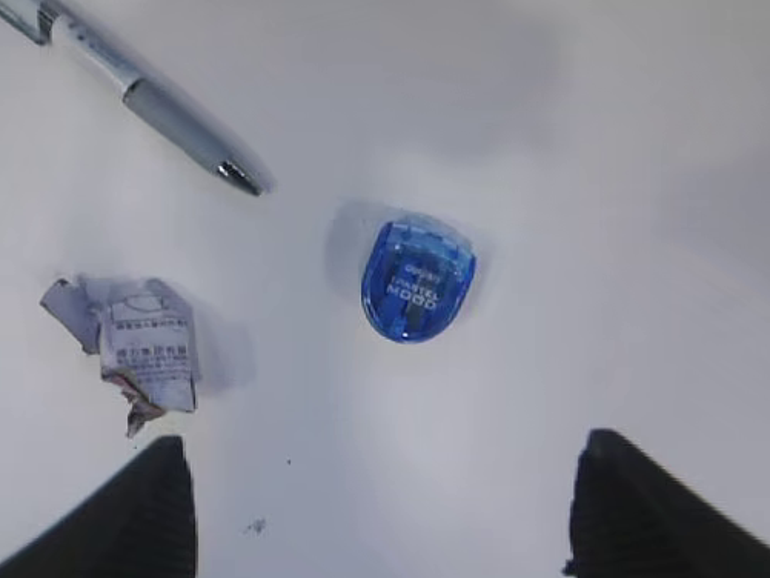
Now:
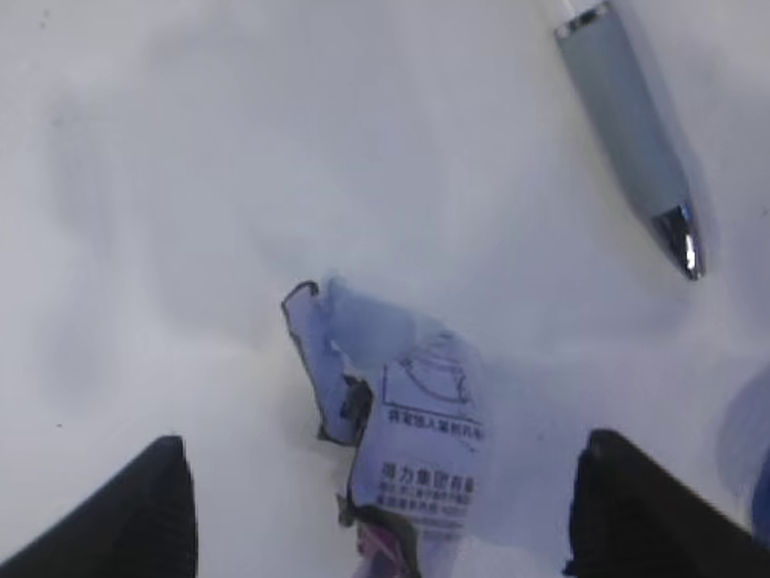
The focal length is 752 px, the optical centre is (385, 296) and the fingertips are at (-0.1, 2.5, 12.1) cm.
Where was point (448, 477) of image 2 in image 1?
[163, 348]
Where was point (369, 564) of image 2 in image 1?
[133, 405]
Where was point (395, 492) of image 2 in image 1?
[129, 363]
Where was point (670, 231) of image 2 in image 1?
[231, 175]
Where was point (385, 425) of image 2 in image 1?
[115, 332]
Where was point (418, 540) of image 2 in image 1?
[144, 378]
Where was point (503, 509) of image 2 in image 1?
[225, 363]
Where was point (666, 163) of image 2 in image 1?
[206, 140]
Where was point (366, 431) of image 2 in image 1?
[101, 338]
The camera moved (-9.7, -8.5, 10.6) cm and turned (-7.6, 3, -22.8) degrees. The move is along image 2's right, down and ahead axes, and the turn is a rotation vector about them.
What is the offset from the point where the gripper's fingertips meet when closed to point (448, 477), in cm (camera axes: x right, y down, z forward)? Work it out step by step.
Same point in image 1: (163, 348)
Lens distortion: small
With the camera's turn undone = (163, 348) rotated by (7.6, -3, 22.8) degrees = (136, 150)
Disparity in y = 150 − 477 = -327 px
Pixels from centre = 150 − 296 = -146 px
Depth = (focal length × move down − pixels from centre × move ahead) / disparity = (752 × (-8.5) − (-146) × 10.6) / (-327) = (-6392 − (-1547.6)) / (-327) = -4844.4 / (-327) = 14.8 cm
Right of the camera = (x − centre x) × depth / focal length = (448 − 385) × 14.8 / 752 = 1.2 cm
Down from the camera = (y − centre y) × depth / focal length = (477 − 296) × 14.8 / 752 = 3.6 cm
From the fingertips = (right, down, depth) − fingertips = (1.2, 3.6, 14.8) − (-0.1, 2.5, 12.1) = (1.3, 1.1, 2.7) cm
Is that point where the fingertips would close? no
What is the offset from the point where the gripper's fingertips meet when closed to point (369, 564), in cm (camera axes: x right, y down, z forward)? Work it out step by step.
Same point in image 1: (133, 405)
Lens distortion: small
With the camera's turn undone = (133, 405) rotated by (7.6, -3, 22.8) degrees = (86, 193)
Disparity in y = 193 − 564 = -371 px
Pixels from centre = 193 − 296 = -103 px
Depth = (focal length × move down − pixels from centre × move ahead) / disparity = (752 × (-8.5) − (-103) × 10.6) / (-371) = (-6392 − (-1091.8)) / (-371) = -5300.2 / (-371) = 14.3 cm
Right of the camera = (x − centre x) × depth / focal length = (369 − 385) × 14.3 / 752 = -0.3 cm
Down from the camera = (y − centre y) × depth / focal length = (564 − 296) × 14.3 / 752 = 5.1 cm
From the fingertips = (right, down, depth) − fingertips = (-0.3, 5.1, 14.3) − (-0.1, 2.5, 12.1) = (-0.2, 2.6, 2.2) cm
Is that point where the fingertips would close? no
